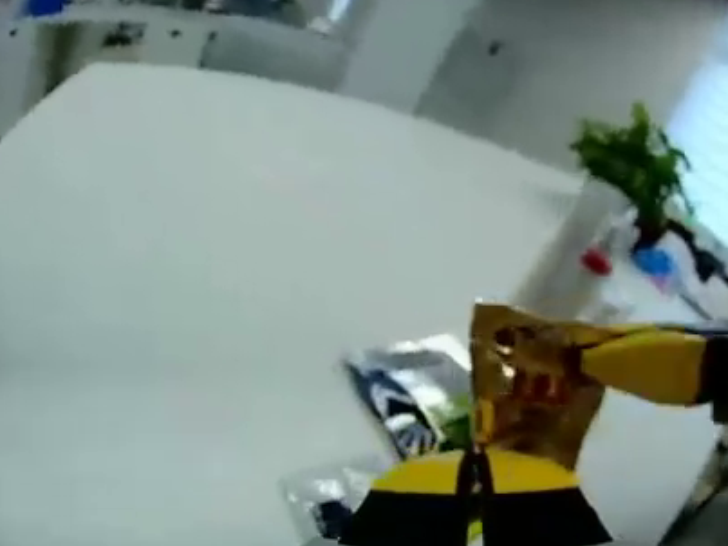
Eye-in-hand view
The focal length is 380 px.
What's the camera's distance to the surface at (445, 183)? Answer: 0.698 metres.
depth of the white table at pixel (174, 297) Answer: 0.272 metres.
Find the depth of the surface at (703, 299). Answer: 0.769 metres.
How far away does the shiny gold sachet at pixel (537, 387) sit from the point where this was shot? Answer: 0.122 metres.
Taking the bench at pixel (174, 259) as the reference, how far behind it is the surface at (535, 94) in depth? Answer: 2.099 metres.
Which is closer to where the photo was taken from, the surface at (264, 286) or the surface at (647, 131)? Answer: The surface at (264, 286).
